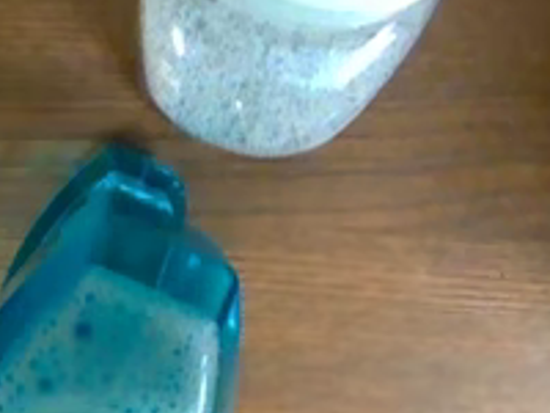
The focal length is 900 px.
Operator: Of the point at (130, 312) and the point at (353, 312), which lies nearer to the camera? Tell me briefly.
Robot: It looks like the point at (130, 312) is nearer.
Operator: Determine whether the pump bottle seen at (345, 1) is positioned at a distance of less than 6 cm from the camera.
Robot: No
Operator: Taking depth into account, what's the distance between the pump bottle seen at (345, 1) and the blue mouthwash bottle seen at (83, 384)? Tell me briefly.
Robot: Around 5.9 cm.
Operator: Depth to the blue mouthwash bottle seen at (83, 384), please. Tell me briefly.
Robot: About 10.4 cm from the camera.
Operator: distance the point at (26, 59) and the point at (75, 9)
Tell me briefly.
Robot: 1.9 cm
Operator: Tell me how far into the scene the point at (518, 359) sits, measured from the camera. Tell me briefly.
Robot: I'd estimate 26.3 cm.
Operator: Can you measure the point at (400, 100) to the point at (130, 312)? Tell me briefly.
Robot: Straight line: 15.2 cm.
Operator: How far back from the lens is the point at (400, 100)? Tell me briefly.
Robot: That's 24.8 cm.
